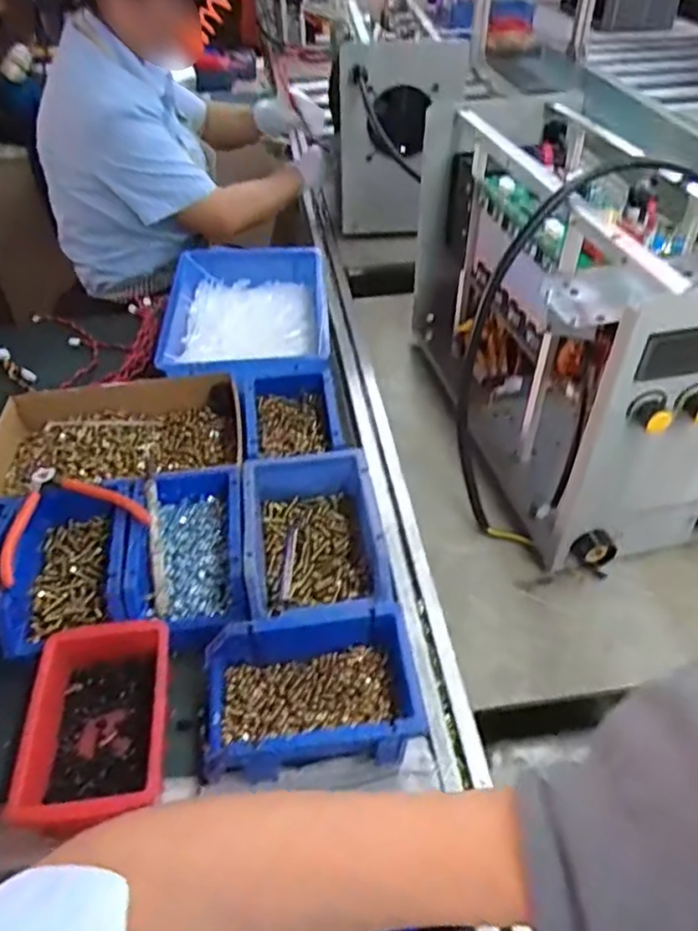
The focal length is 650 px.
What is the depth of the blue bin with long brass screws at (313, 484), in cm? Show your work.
Endpoints: (248, 461), (269, 617)
True size ~ 14.6 cm
Size in pixels = sqrt((269 - 248)**2 + (617 - 461)**2) = 157 px
Distance = focal length * true size / size in pixels = 650 * 14.6 / 157 = 60.4 cm
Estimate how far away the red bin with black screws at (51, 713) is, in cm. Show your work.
Endpoints: (119, 622), (73, 834)
True size ~ 16.7 cm
Size in pixels = sqrt((119 - 73)**2 + (834 - 622)**2) = 217 px
Distance = focal length * true size / size in pixels = 650 * 16.7 / 217 = 50.0 cm
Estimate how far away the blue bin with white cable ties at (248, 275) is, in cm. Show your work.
Endpoints: (164, 313), (327, 313)
True size ~ 22.8 cm
Size in pixels = 327 - 164 = 163 px
Distance = focal length * true size / size in pixels = 650 * 22.8 / 163 = 90.9 cm
